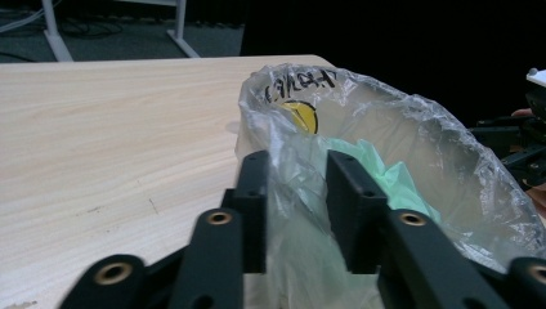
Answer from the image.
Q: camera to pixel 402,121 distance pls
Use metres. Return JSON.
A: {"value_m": 0.215}
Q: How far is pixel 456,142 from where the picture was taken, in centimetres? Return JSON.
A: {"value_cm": 19.5}
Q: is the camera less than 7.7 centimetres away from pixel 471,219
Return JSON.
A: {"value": false}
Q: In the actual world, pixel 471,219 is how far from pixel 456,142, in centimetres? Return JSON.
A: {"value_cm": 5.3}
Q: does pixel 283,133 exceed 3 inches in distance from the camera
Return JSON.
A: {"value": true}
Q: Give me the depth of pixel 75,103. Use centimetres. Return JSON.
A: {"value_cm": 32.8}
